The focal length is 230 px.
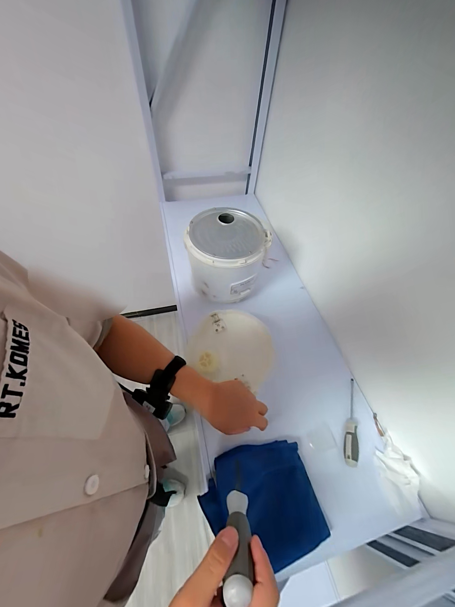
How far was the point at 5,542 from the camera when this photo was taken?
0.156m

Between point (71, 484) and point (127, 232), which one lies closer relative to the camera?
point (71, 484)

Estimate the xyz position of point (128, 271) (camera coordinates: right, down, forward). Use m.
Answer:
(-0.644, -0.208, 1.526)

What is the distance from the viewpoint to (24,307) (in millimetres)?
231

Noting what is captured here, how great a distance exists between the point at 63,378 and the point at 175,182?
0.936 meters

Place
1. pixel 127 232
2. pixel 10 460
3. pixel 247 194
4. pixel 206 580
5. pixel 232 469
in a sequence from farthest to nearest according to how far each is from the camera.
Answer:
pixel 127 232 > pixel 247 194 > pixel 232 469 > pixel 206 580 > pixel 10 460

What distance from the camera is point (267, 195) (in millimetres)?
993

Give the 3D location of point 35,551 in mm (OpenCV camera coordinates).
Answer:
(-141, 182, 173)

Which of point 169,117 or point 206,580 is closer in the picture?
point 206,580

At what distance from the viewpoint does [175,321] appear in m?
1.820

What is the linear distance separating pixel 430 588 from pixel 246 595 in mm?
352

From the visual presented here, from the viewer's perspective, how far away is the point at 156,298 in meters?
1.650

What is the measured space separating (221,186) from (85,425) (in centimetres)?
99.8

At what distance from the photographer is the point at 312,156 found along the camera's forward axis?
897 millimetres

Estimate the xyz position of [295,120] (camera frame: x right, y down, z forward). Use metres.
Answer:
(0.229, -0.614, 0.789)

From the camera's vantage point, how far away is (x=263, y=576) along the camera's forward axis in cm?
21.4

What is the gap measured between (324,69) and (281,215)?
45.7cm

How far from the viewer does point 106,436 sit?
0.263m

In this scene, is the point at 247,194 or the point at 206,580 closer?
the point at 206,580

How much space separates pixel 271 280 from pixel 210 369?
368 millimetres

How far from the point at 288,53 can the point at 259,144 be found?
0.240 meters

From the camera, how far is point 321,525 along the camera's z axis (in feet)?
1.375

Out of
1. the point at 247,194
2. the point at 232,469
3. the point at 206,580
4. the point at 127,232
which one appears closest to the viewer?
the point at 206,580
